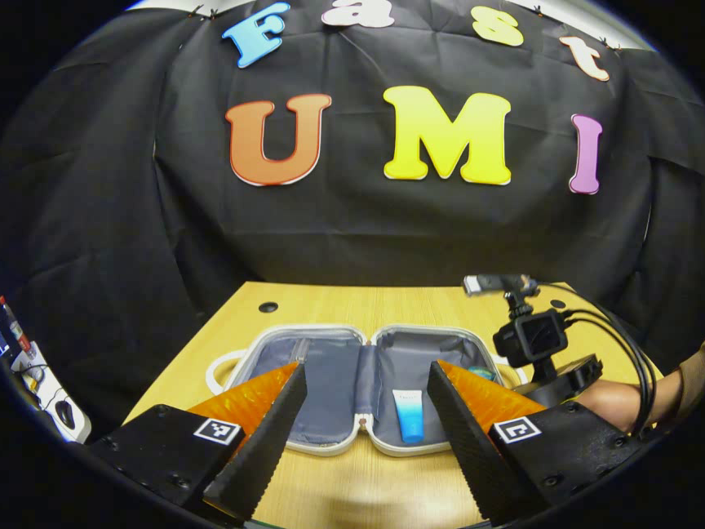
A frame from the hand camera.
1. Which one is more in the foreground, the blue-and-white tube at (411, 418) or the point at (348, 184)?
blue-and-white tube at (411, 418)
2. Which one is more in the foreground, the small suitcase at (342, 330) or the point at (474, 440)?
point at (474, 440)
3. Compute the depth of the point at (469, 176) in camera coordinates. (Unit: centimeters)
55.8
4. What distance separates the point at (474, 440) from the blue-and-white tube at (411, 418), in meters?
0.268
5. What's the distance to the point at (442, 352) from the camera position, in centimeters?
44.2
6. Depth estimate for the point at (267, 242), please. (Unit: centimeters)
66.6
